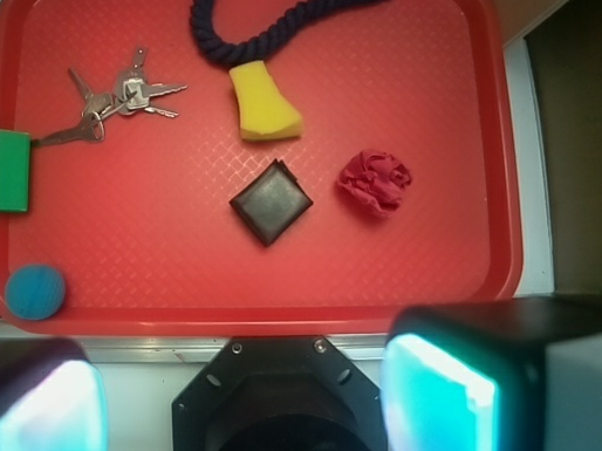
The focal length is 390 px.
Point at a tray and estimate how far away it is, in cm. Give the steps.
Pixel: (401, 77)
Edges: (67, 144), (512, 144)
Size in the image = 512 − 67 = 445 px
Actual size ≈ 35.5 cm
Depth = focal length × actual size ÷ size in the image = 390 × 35.5 ÷ 445 = 31.1 cm
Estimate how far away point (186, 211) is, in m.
0.301
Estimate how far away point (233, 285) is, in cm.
29.5
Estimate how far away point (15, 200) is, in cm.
28.7
